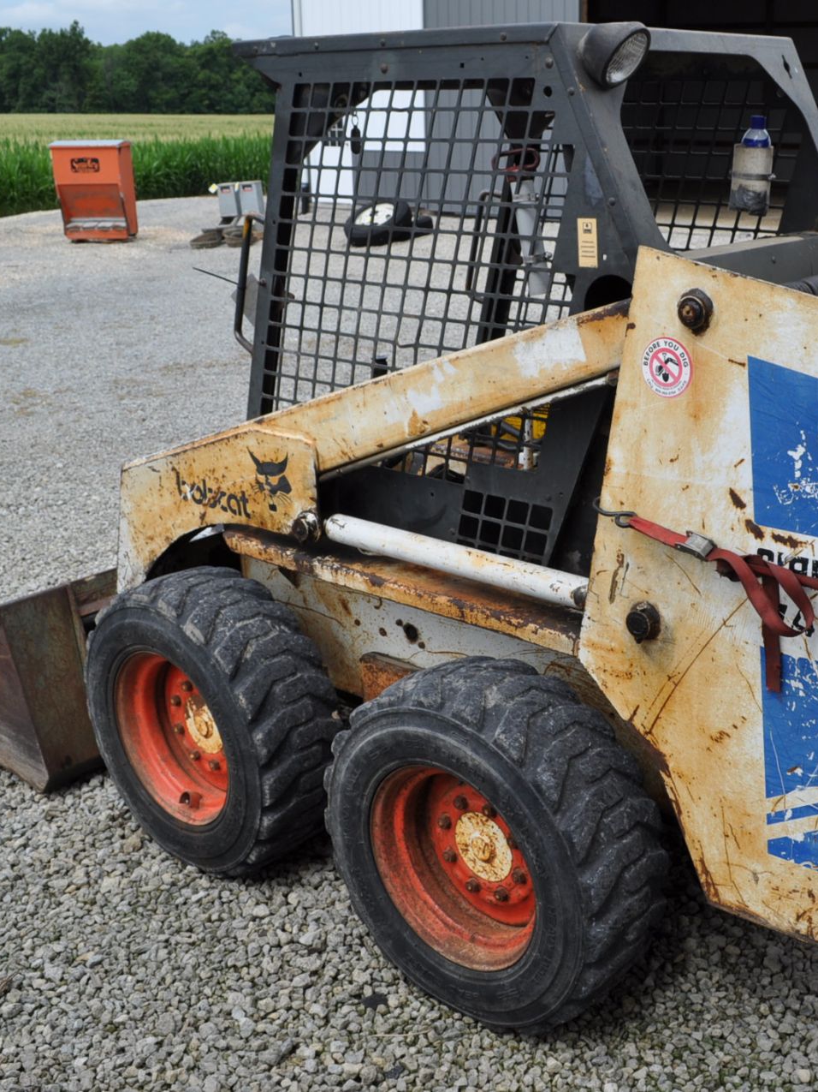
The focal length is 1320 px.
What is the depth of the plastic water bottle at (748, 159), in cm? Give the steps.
Endpoints: (757, 114), (747, 212)
Real size ≈ 24.0 cm
Apparent size = √((757 - 747)² + (212 - 114)²) = 99 px
Distance = focal length · real size / apparent size = 1320 · 24.0 / 99 = 320.0 cm
